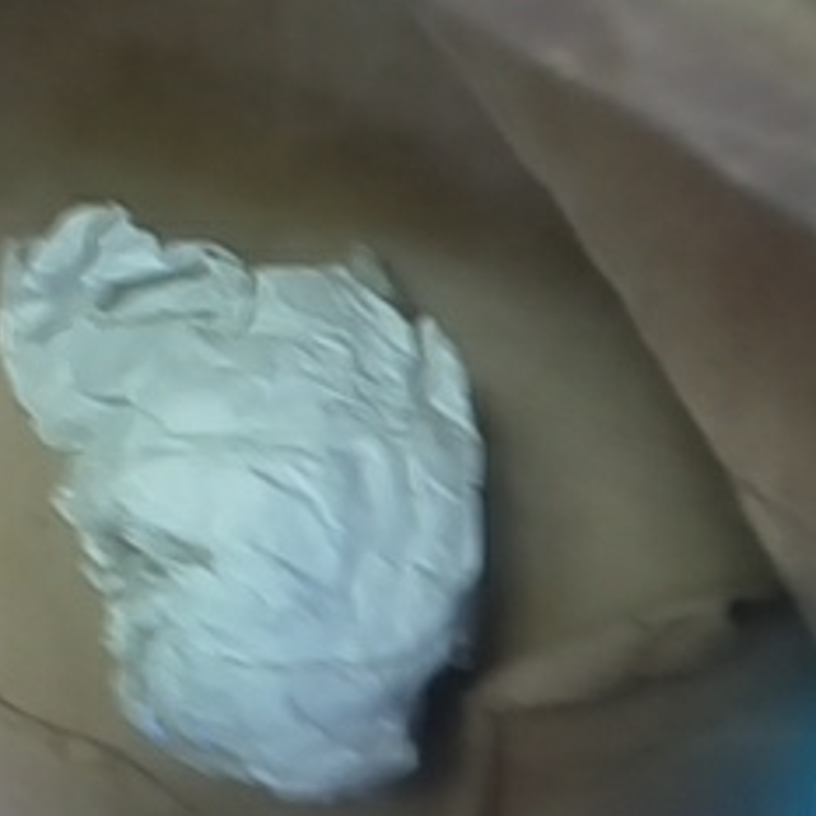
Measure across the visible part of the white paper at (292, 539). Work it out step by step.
Actual size ≈ 5.5 cm
Edges: (191, 242), (377, 785)
Size in pixels = √((377 − 191)² + (785 − 242)²) = 574 px
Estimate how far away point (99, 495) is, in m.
0.11
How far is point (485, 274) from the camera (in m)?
0.14
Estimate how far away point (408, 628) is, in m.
0.10
